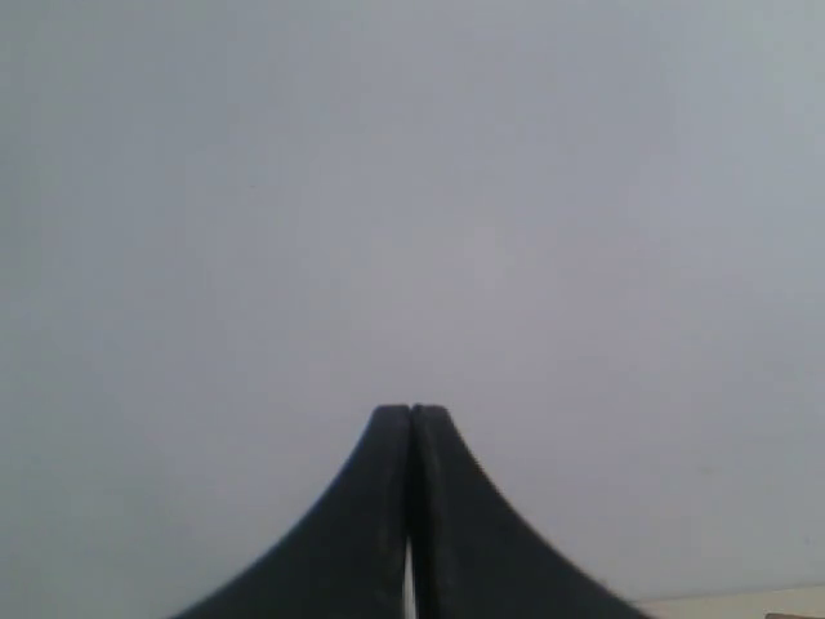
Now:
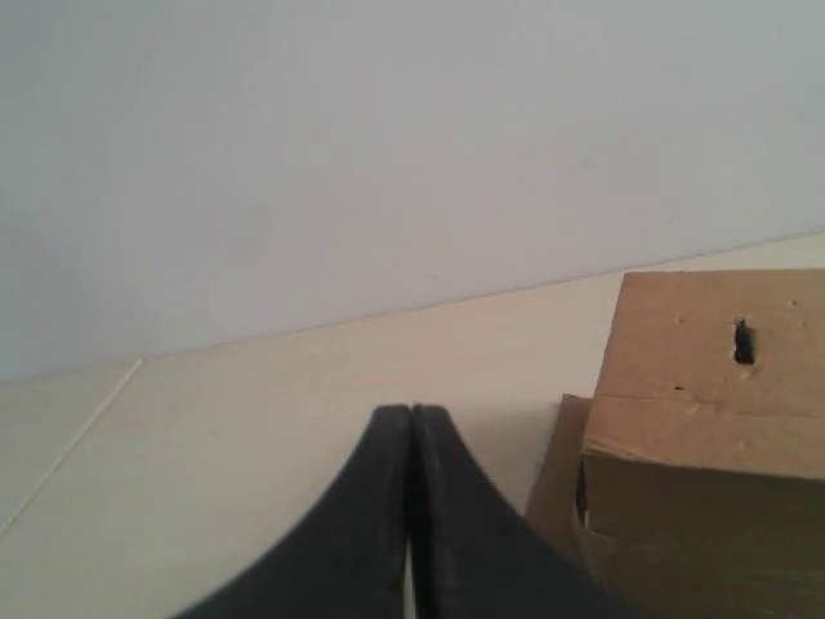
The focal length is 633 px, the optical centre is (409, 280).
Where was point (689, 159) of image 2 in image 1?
[817, 476]
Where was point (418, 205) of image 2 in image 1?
[533, 500]
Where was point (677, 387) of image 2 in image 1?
out of view
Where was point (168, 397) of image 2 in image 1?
out of view
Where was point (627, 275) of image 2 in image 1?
[766, 618]
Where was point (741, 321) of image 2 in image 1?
out of view
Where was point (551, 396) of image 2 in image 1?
out of view
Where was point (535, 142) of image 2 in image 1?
[652, 447]
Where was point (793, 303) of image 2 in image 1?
out of view
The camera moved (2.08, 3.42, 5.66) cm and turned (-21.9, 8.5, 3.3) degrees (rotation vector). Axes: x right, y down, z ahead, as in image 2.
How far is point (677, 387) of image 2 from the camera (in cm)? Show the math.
Same point in image 1: out of view, so can't triangulate
Depth by eye ≈ 31.0 cm
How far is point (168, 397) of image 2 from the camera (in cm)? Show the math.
Same point in image 1: out of view, so can't triangulate
Depth by eye ≈ 63.2 cm
